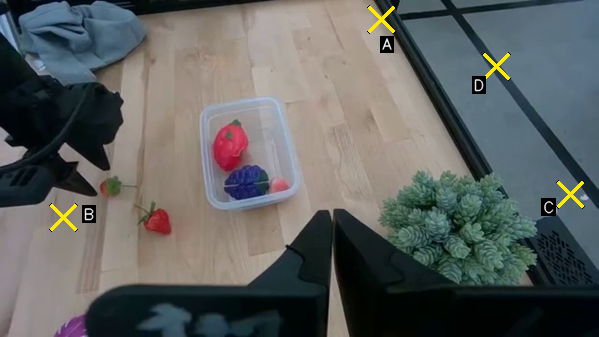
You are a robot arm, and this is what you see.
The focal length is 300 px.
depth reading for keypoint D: 1818 millimeters.
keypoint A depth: 647 millimeters.
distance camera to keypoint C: 1389 millimeters.
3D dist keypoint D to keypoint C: 855 millimeters.
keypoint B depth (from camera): 415 millimeters.
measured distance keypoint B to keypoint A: 677 millimeters.
